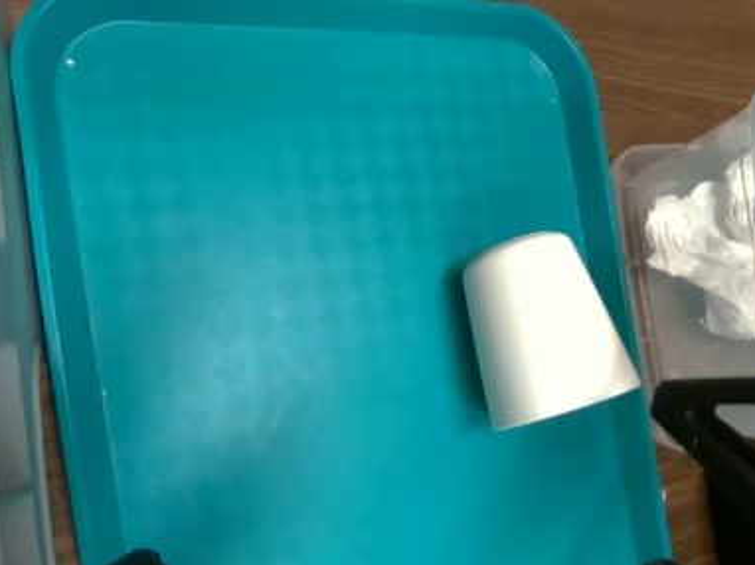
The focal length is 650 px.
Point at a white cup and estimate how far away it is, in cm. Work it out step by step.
Pixel: (554, 364)
Edge pixels: (515, 240), (569, 412)
Size in the image = √((569 - 515)² + (412 - 240)²) = 180 px
True size ≈ 8.5 cm
Depth = focal length × true size / size in the image = 650 × 8.5 / 180 = 30.7 cm
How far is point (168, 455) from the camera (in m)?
0.289
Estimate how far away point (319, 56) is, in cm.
33.0
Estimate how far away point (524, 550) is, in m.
0.355
